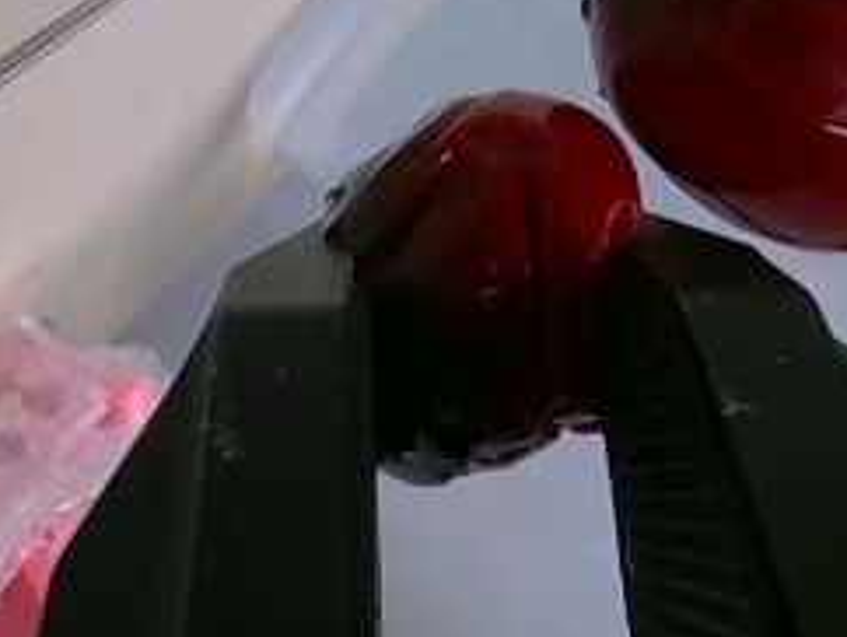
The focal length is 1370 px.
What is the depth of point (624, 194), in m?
0.094
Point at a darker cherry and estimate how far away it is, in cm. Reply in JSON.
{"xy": [491, 267], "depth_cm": 8.9}
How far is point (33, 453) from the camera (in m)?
0.413
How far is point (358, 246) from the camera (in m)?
0.094
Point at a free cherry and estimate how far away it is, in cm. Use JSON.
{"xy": [810, 19], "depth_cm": 8.6}
